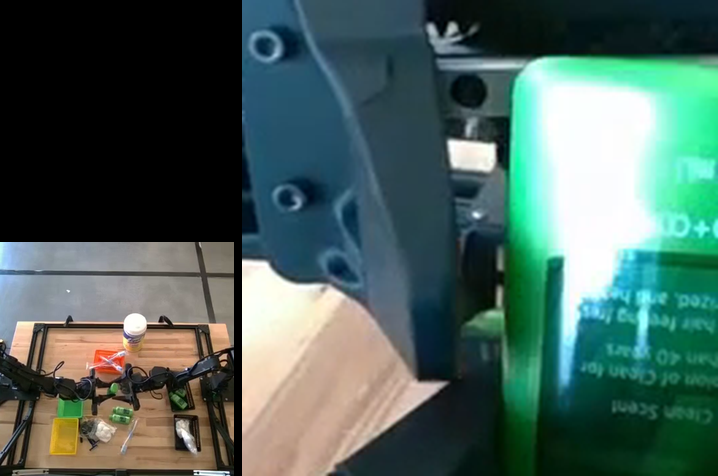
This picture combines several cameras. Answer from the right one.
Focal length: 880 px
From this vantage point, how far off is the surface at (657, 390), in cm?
8.5 centimeters
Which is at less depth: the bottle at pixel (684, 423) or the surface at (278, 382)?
the bottle at pixel (684, 423)
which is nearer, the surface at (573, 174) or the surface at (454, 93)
the surface at (573, 174)
